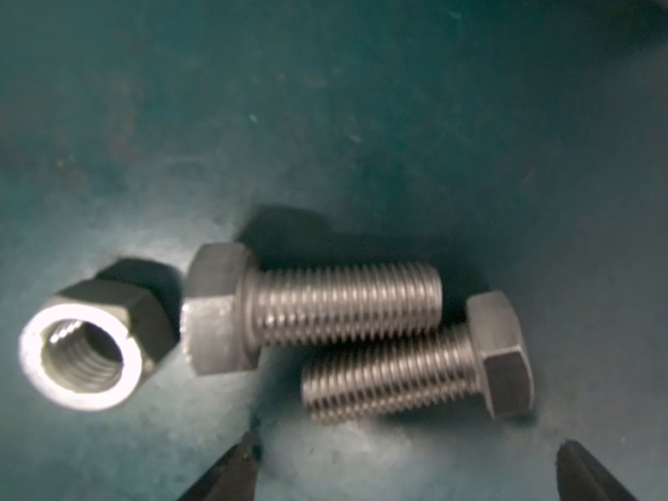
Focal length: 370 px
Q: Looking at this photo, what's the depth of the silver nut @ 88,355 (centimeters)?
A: That's 9.4 centimeters.
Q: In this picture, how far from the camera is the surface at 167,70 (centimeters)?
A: Estimated at 8.5 centimeters.
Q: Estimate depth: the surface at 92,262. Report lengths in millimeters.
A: I'd estimate 96 millimeters.
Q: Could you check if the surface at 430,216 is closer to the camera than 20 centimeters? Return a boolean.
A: True
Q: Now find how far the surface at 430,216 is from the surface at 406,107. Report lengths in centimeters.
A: Just about 2.4 centimeters.
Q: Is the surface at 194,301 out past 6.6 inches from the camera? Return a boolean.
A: False
